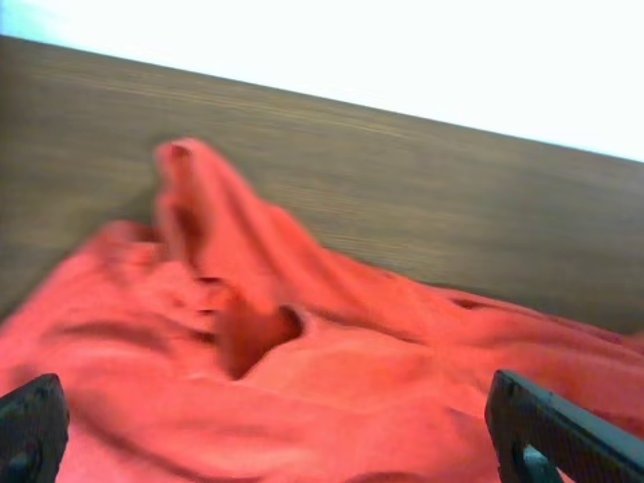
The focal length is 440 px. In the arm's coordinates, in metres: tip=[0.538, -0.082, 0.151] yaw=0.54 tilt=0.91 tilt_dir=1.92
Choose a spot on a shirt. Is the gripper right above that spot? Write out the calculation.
Shirt: at (293, 362)
Going straight down, the gripper lands at: (208, 422)
Gap right in the picture ≈ 0.039 m
Gap up in the picture ≈ 0.029 m
Picture right, in the arm's axes = (cos(yaw), sin(yaw)) = (cos(0.54), sin(0.54)) = (0.858, 0.514)
Picture up, in the arm's axes = (-sin(yaw), cos(yaw)) = (-0.514, 0.858)
Move = gap right · picture right + gap up · picture up = 0.039 · (0.858, 0.514) + 0.029 · (-0.514, 0.858) = (0.019, 0.045) m
Goal = tip + move = (0.538, -0.082) + (0.019, 0.045) = (0.557, -0.037) m
Length of the move = √(0.019² + 0.045²) = 0.049 m
Lined up (within 0.02 m)? 0.049 ≥ 0.02, so no
